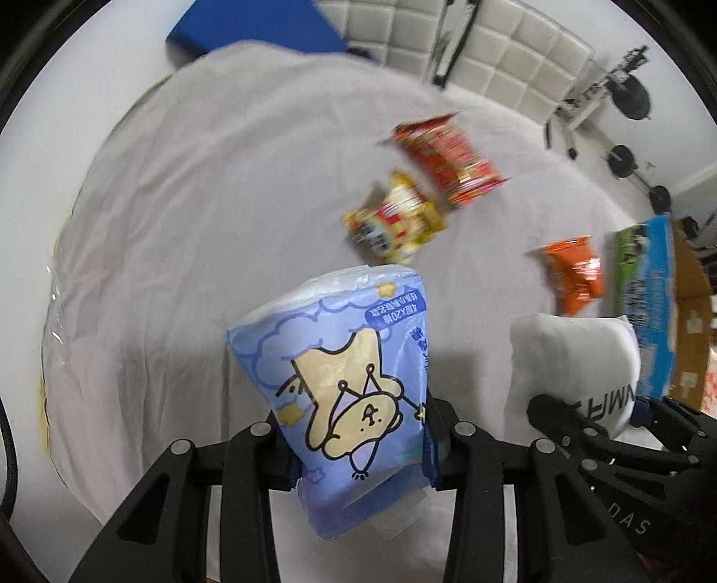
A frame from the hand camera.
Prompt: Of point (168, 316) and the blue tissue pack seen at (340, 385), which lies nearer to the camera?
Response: The blue tissue pack seen at (340, 385).

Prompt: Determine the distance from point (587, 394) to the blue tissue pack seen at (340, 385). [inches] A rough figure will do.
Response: It comes to 5 inches.

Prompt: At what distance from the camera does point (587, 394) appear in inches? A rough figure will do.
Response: The camera is 4 inches from point (587, 394).

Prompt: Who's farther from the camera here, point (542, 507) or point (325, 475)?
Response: Point (325, 475) is the more distant one.

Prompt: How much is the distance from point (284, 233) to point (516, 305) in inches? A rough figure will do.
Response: About 9 inches, straight-line.

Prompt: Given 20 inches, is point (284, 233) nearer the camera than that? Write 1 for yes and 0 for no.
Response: 1

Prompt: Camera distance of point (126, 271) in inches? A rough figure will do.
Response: Roughly 8 inches.

